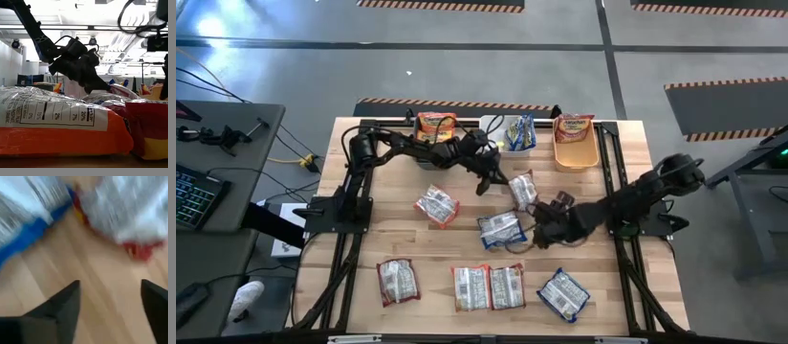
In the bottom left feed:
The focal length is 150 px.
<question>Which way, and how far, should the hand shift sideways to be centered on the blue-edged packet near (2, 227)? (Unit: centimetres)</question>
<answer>Left 8.1 cm.</answer>
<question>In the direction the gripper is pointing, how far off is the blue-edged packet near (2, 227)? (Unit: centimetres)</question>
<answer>1.6 cm.</answer>
